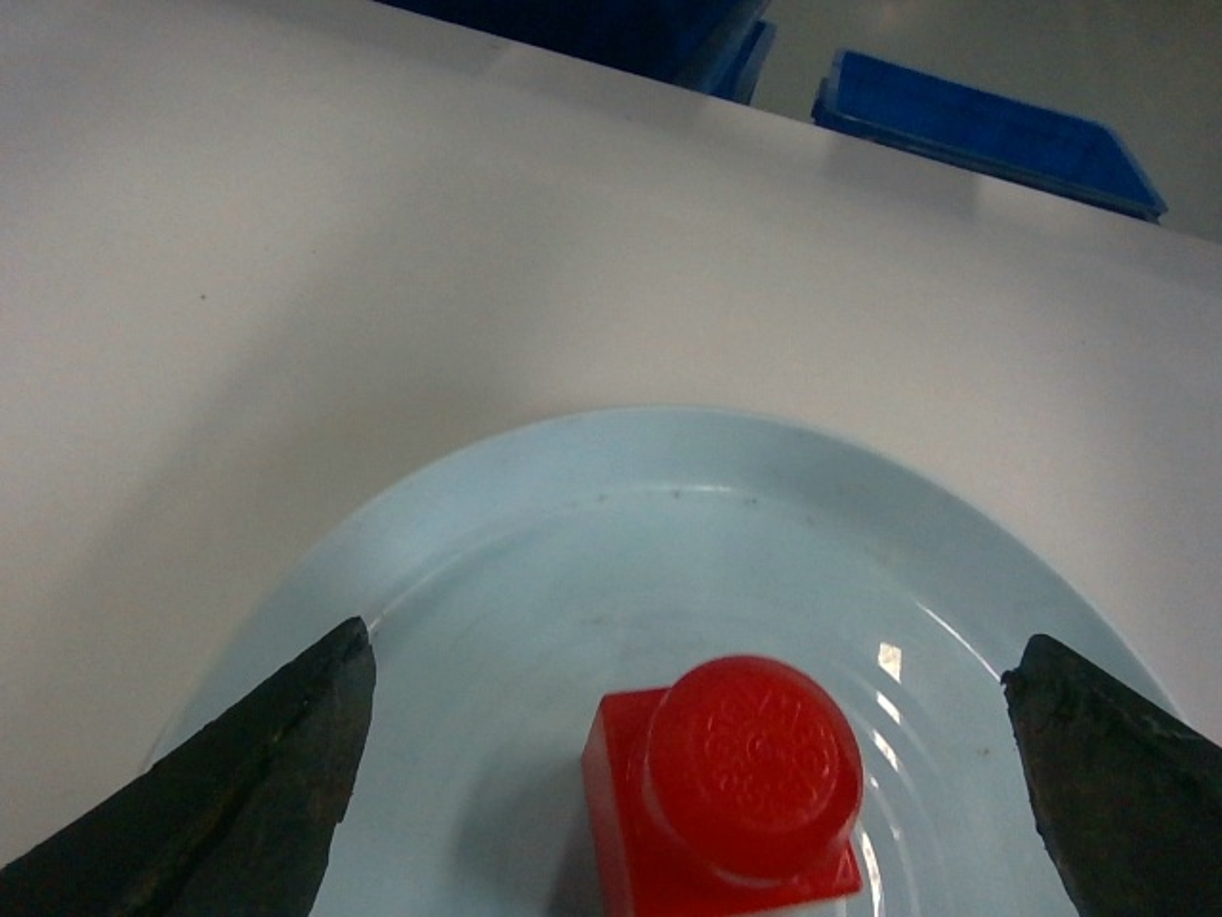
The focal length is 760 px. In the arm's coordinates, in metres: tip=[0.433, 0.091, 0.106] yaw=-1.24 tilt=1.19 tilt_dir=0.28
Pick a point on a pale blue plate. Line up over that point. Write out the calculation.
Pale blue plate: at (573, 556)
Spot straight below the gripper: (689, 646)
Offset right in the image ≈ -0.014 m
Offset up in the image ≈ 0.043 m
Image right, in the arm's axes = (cos(yaw), sin(yaw)) = (cos(-1.24), sin(-1.24)) = (0.325, -0.946)
Image up, in the arm's axes = (-sin(yaw), cos(yaw)) = (0.946, 0.325)
Move = offset right × image right + offset up × image up = -0.014 × (0.325, -0.946) + 0.043 × (0.946, 0.325) = (0.036, 0.027) m
New position = tip + move = (0.433, 0.091) + (0.036, 0.027) = (0.469, 0.118) m
Distance to move = √(0.036² + 0.027²) = 0.045 m
Lined up before moving (within 0.02 m)? 0.045 ≥ 0.02, so no
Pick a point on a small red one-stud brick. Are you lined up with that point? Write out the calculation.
Small red one-stud brick: at (728, 805)
Spot straight below the gripper: (689, 646)
Offset right in the image ≈ 0.004 m
Offset up in the image ≈ -0.020 m
Image right, in the arm's axes = (cos(yaw), sin(yaw)) = (cos(-1.24), sin(-1.24)) = (0.325, -0.946)
Image up, in the arm's axes = (-sin(yaw), cos(yaw)) = (0.946, 0.325)
Move = offset right × image right + offset up × image up = 0.004 × (0.325, -0.946) + (-0.020) × (0.946, 0.325) = (-0.018, -0.010) m
New position = tip + move = (0.433, 0.091) + (-0.018, -0.010) = (0.415, 0.081) m
Distance to move = √((-0.018)² + (-0.010)²) = 0.021 m
Lined up (within 0.02 m)? 0.021 ≥ 0.02, so no
